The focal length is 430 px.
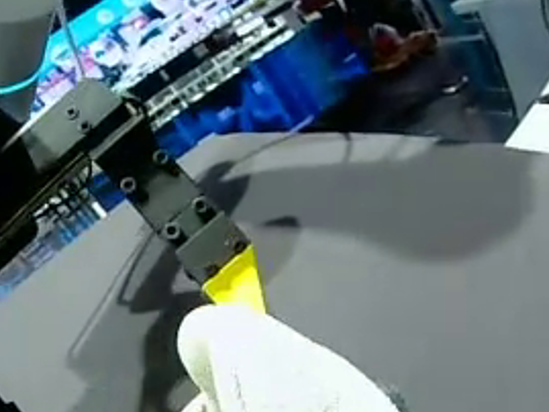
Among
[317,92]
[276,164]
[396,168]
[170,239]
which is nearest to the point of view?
[170,239]

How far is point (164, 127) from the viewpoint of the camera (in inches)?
90.81

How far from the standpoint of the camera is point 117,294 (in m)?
0.46

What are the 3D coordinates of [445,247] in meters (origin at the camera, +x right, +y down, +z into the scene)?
(0.112, 0.020, 0.262)

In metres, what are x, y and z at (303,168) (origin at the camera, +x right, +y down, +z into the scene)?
(0.034, -0.043, 0.494)

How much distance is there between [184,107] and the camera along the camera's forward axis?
92.43 inches

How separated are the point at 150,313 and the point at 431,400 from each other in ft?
0.93

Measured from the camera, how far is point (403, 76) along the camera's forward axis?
315.1cm

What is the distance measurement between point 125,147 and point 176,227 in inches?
1.21

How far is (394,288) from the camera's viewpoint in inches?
10.05

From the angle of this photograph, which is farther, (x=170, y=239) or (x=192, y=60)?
(x=192, y=60)

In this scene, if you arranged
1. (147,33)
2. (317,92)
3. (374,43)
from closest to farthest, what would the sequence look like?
(147,33)
(317,92)
(374,43)

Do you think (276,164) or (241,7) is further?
(241,7)

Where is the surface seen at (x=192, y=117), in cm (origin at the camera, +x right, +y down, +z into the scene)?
(-43.0, -50.1, 237.9)

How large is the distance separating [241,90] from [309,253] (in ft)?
7.51

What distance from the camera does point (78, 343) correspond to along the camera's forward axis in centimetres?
39.9

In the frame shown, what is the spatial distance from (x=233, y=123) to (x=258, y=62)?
423 millimetres

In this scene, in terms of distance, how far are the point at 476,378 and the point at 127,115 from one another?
0.18 meters

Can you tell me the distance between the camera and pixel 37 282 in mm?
702

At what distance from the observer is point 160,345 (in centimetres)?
32.4

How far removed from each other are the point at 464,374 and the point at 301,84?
266.4 centimetres

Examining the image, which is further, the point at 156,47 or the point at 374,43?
the point at 374,43

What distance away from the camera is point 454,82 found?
2.58 m
